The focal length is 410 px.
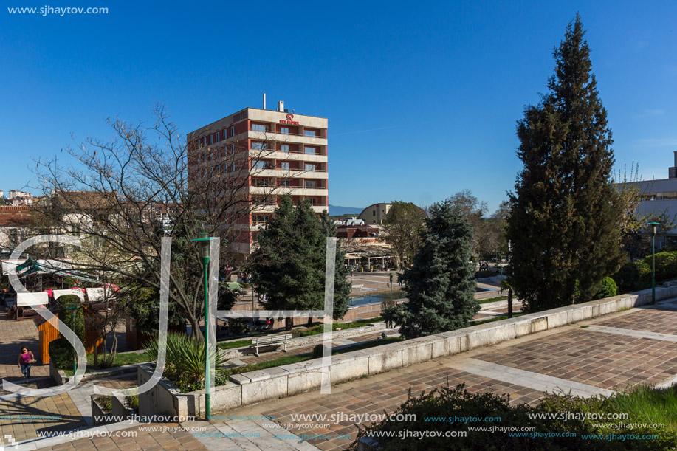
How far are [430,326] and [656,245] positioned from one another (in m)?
31.3

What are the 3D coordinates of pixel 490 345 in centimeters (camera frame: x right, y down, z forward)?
(347, 273, 941)

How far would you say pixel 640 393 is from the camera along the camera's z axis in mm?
5512

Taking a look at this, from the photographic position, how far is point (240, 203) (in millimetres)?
10664

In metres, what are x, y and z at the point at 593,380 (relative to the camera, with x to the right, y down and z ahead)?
(4.35, 2.64, 7.02)

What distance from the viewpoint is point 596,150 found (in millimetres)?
13984

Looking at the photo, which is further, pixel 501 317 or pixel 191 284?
pixel 501 317

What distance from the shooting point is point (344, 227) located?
210 ft

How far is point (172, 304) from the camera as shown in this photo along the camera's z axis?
16391 millimetres

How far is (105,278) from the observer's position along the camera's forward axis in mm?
11125

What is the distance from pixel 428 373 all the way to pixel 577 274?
371 inches

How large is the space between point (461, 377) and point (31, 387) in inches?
547

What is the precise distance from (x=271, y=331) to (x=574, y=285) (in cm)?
1443

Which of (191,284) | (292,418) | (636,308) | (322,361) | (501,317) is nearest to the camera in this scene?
(292,418)

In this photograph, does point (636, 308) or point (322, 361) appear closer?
point (322, 361)

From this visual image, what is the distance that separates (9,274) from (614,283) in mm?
21637

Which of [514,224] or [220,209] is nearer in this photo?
[220,209]

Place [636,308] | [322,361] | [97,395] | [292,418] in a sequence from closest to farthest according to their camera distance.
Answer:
[292,418], [322,361], [97,395], [636,308]

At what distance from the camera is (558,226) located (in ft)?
45.1

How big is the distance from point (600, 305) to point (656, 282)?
1099cm

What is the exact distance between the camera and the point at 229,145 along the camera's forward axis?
11.6m

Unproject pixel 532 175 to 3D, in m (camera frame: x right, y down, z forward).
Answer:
(6.76, -1.75, 14.36)

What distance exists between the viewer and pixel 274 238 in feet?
67.8
